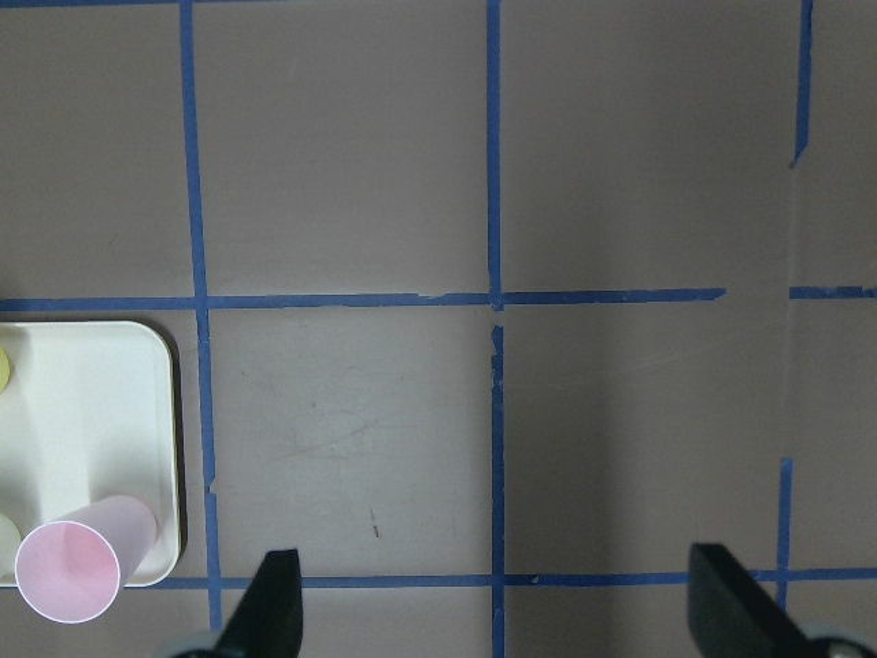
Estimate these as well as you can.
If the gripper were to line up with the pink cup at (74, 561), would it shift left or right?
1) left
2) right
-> 1)
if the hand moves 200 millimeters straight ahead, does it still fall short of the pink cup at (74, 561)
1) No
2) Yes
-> 2)
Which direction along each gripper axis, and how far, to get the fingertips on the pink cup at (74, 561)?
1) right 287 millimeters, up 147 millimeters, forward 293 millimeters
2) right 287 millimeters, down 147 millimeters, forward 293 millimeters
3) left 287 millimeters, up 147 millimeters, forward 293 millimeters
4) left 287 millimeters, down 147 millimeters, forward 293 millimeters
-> 4)
